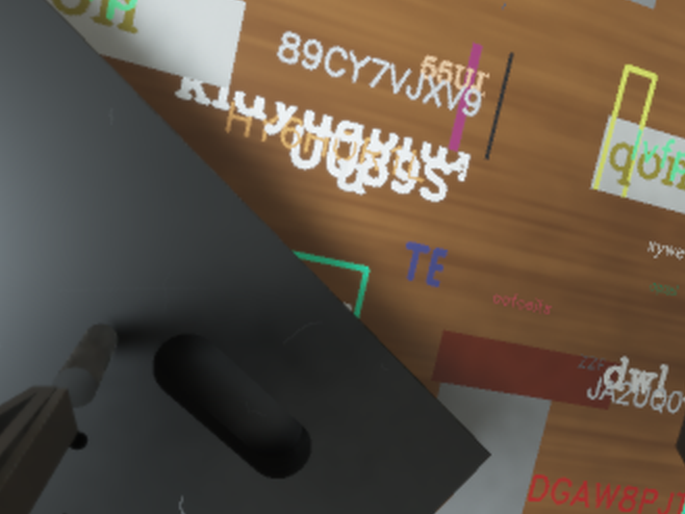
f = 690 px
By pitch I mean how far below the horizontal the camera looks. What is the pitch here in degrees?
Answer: 76 deg.
